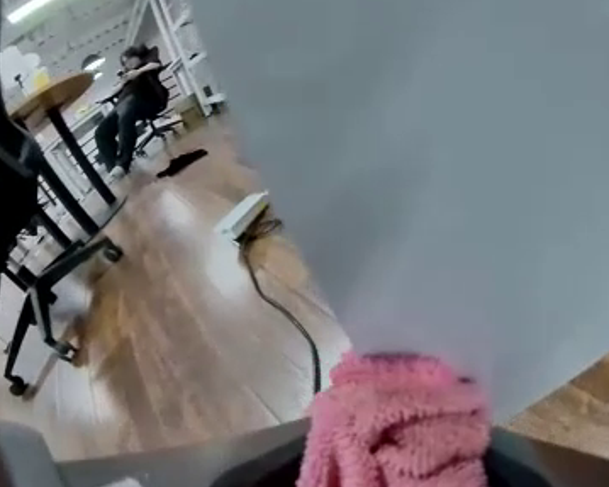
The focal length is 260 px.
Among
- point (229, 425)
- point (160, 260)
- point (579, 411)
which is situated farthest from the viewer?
point (160, 260)

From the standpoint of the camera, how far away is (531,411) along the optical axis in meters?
0.182

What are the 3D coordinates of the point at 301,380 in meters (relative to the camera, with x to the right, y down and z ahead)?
(-0.014, 0.198, 0.348)

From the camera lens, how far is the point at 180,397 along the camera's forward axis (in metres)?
0.411

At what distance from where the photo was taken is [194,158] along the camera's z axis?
1471mm

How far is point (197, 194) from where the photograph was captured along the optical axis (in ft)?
3.359

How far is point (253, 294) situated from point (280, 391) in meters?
0.214

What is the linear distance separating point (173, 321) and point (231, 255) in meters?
0.199

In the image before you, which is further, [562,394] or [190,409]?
[190,409]

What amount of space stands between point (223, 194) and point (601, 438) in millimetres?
1105

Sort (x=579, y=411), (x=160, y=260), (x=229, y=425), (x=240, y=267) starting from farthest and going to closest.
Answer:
(x=160, y=260), (x=240, y=267), (x=229, y=425), (x=579, y=411)

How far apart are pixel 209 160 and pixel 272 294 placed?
1046 millimetres

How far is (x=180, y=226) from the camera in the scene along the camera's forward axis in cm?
87.5

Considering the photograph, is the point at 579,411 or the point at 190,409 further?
the point at 190,409

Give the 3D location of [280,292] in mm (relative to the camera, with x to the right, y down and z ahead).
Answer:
(-47, 92, 495)

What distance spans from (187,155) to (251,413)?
154.8cm

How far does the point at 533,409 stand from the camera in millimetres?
182

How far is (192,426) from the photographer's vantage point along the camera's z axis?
14.26 inches

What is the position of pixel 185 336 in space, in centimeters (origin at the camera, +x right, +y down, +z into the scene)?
(-25.0, 17.8, 51.1)

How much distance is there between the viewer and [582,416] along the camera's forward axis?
140mm

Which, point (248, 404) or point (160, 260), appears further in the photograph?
point (160, 260)

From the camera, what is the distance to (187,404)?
1.298 ft

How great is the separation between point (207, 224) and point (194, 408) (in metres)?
0.537
